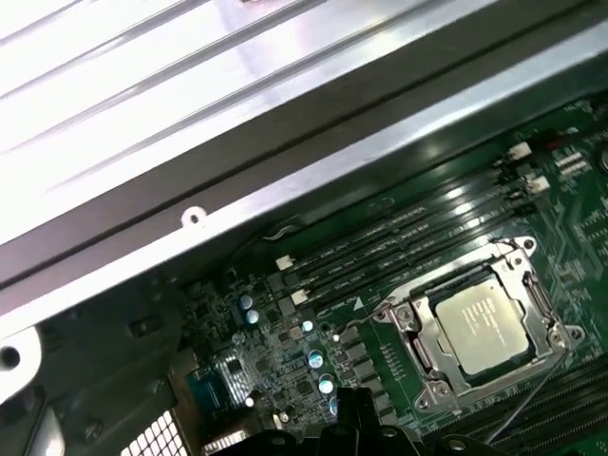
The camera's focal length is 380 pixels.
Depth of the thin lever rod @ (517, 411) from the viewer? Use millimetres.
205 mm
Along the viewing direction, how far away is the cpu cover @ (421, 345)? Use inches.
8.2 in
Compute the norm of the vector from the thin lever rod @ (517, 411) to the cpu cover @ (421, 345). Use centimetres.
6.3 cm
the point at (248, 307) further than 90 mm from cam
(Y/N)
Y
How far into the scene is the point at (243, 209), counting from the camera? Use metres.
0.077 m
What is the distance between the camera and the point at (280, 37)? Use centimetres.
26.0 cm
